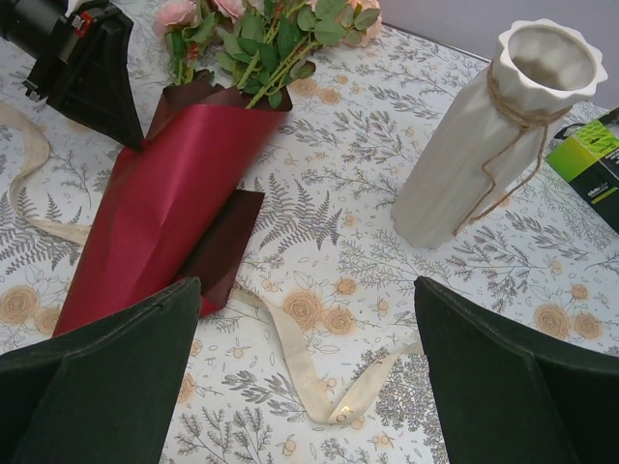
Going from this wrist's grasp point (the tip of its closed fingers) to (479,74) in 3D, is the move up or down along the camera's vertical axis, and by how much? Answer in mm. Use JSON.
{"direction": "up", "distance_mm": 138}

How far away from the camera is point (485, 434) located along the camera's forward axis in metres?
0.089

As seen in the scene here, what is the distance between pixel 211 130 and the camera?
0.376m

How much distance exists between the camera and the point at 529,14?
522 millimetres

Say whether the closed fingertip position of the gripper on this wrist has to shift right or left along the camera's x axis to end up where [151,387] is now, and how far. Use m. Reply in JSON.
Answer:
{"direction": "left", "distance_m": 0.042}

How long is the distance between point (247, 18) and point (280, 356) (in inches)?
17.64

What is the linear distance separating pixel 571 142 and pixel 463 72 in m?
0.187

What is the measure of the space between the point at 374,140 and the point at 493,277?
0.225 metres

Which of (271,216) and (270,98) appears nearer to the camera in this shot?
(271,216)

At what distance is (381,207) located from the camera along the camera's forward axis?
0.461 m

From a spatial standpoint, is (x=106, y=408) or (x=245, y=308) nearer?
(x=106, y=408)

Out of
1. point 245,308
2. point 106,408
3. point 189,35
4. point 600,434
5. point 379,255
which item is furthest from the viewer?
point 189,35

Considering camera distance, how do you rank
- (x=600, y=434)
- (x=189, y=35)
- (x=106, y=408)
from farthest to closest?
(x=189, y=35)
(x=106, y=408)
(x=600, y=434)

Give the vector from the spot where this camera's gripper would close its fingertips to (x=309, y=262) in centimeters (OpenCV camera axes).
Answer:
(0.1, 1.0, 27.6)

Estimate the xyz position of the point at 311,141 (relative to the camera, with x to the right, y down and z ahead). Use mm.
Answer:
(3, -123, 492)

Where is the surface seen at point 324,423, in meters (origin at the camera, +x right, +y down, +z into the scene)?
(0.014, 0.179, 0.360)

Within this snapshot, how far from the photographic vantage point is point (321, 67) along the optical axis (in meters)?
0.547

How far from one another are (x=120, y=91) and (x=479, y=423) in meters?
0.391

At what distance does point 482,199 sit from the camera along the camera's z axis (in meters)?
0.323

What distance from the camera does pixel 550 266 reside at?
0.448 metres

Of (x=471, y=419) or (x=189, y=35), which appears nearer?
(x=471, y=419)

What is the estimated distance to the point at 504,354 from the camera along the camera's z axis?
0.263 feet

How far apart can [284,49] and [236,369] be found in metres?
0.406

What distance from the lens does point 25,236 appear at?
411 millimetres

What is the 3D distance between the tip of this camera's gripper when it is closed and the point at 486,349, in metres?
0.075

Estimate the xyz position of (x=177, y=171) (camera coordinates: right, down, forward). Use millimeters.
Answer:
(-126, -62, 362)

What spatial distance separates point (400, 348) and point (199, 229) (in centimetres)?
24.3
